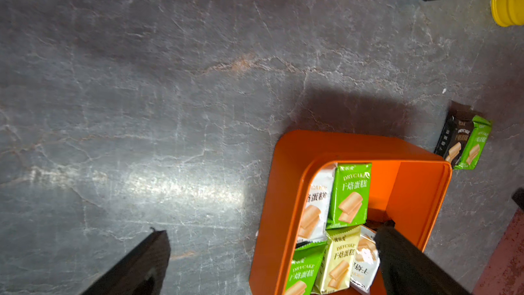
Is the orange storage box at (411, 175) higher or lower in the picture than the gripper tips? higher
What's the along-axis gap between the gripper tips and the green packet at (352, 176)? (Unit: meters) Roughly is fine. 0.11 m
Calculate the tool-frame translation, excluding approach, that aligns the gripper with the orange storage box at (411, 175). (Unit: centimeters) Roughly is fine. 17 cm to the right, 10 cm down
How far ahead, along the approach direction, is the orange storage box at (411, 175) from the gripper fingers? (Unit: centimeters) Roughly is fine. 15 cm
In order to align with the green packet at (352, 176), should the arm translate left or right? right
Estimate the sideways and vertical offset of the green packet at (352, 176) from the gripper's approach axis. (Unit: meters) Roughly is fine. 0.08 m to the right, 0.06 m down
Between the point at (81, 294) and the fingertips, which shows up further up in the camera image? the fingertips
